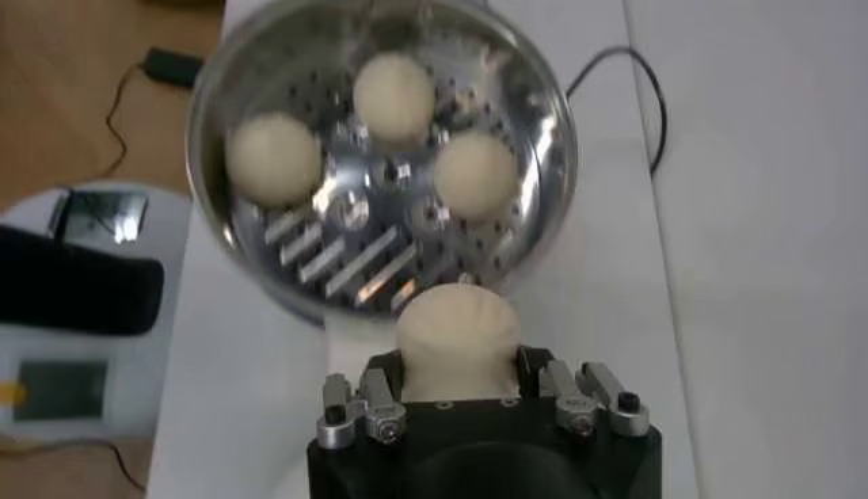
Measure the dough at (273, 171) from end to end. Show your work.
Real span ≈ 7.6 cm
Opposite edges: (273, 113), (273, 206)
Span in the image = 206 − 113 = 93 px
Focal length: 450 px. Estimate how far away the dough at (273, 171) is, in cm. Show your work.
Depth = focal length × real span ÷ span in the image = 450 × 7.6 ÷ 93 = 36.8 cm
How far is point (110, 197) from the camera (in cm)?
104.6
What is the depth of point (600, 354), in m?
0.544
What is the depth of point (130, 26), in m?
1.429
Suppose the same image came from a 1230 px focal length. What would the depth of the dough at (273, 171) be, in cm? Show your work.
Depth = focal length × real span ÷ span in the image = 1230 × 7.6 ÷ 93 = 100.5 cm
